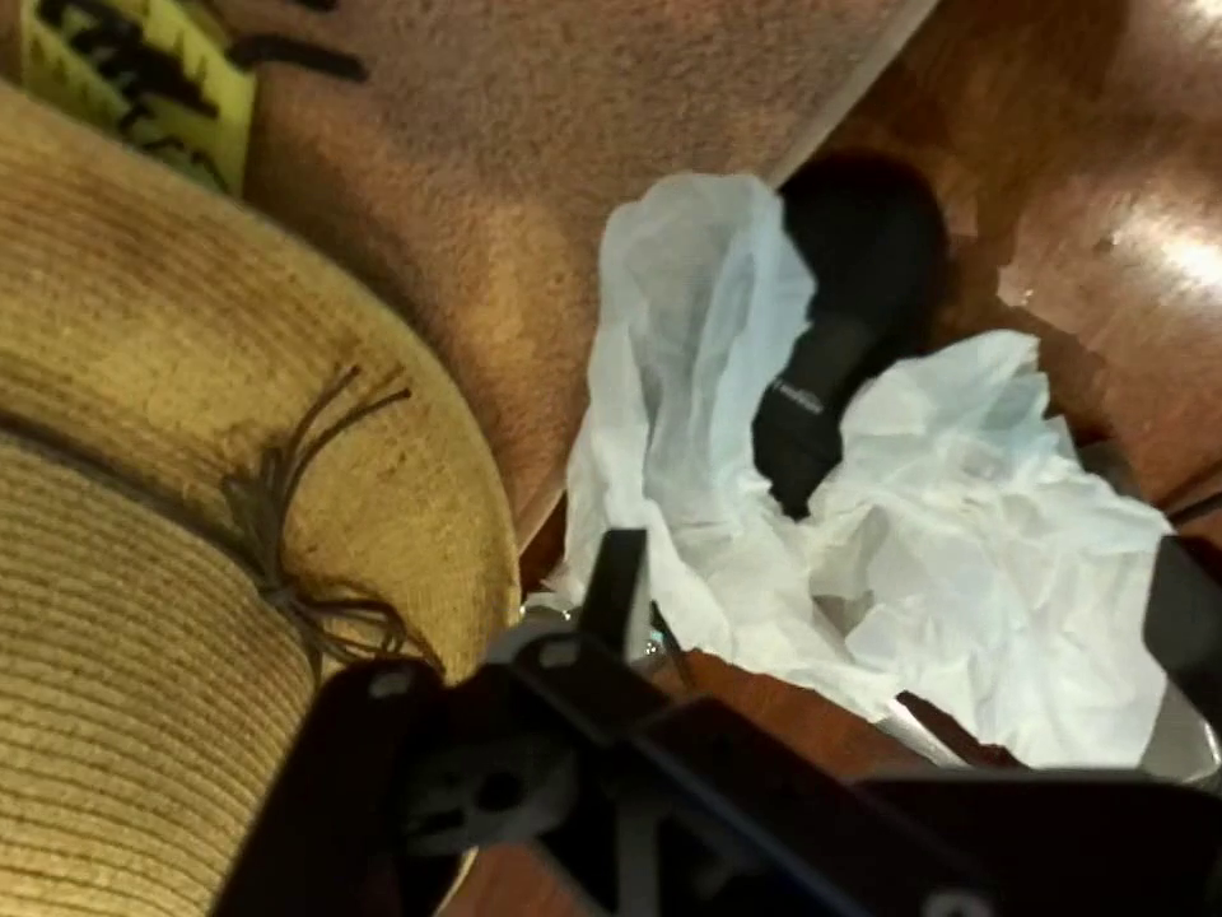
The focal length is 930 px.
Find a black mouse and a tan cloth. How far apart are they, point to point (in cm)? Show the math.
Black mouse: pixel (862, 205), depth: about 21.6 cm
Tan cloth: pixel (449, 170), depth: about 22.3 cm
Gap in the image plane: about 9.8 cm
Depth gap = 22.3 - 21.6 = 0.7 cm
Distance = sqrt(gap in the image plane^2 + depth gap^2) = sqrt(9.8^2 + 0.7^2) = 9.8 cm
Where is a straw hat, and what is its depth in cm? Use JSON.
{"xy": [133, 333], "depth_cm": 21.3}
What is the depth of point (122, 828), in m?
0.196
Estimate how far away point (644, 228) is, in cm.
18.0
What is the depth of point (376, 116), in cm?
22.0
